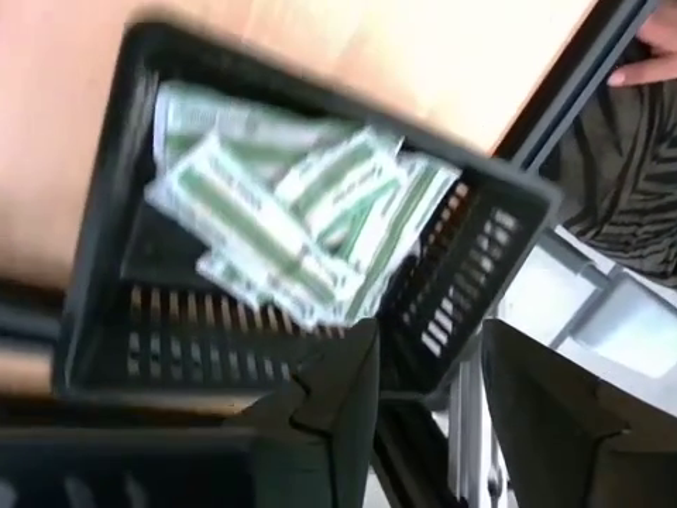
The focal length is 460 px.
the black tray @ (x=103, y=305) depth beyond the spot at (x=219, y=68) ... 4.5 centimetres
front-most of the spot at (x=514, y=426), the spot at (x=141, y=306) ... the spot at (x=514, y=426)
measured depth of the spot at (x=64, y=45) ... 16.1 centimetres
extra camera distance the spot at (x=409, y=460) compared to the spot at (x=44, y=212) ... 3.1 centimetres
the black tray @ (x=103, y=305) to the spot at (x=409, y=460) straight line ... 15.0 centimetres
